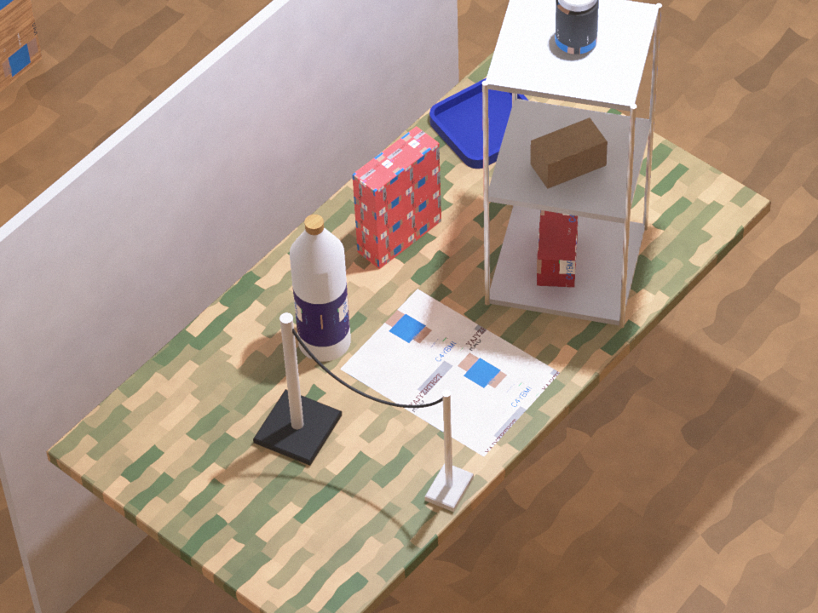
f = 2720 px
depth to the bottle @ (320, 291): 4.37 meters
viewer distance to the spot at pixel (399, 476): 4.37 meters
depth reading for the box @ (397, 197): 4.54 meters
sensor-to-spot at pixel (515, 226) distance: 4.67 meters
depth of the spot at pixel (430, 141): 4.54 meters
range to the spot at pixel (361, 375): 4.50 meters
